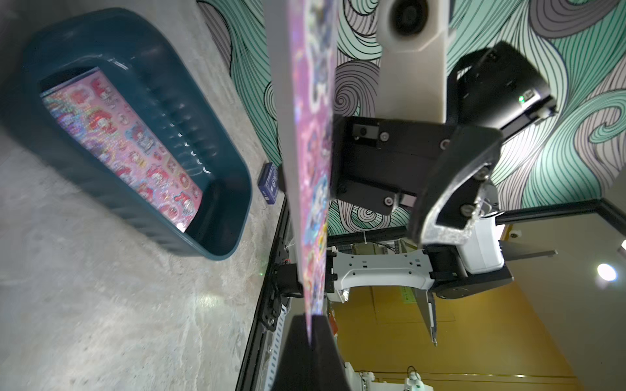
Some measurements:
From where the picture was taken, the pink sticker sheet at pixel (125, 149) is about 231 millimeters away.
Between pixel (125, 16) and pixel (525, 187), the one that lies farther from the camera is pixel (525, 187).
Pixel (497, 244) is at a depth of 348 millimeters.
